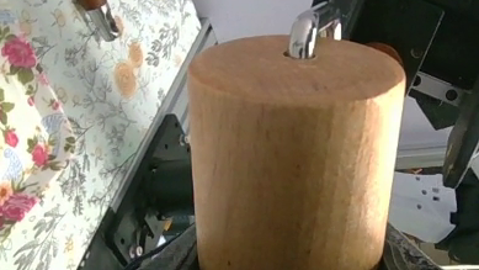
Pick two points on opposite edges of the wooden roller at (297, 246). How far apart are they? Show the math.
Physical size ≈ 3.7 cm
Endpoints: (198, 246), (382, 246)
Size in the image = 382 - 198 = 184 px
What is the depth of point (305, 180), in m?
0.09
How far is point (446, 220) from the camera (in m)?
0.55
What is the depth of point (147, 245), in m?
0.56
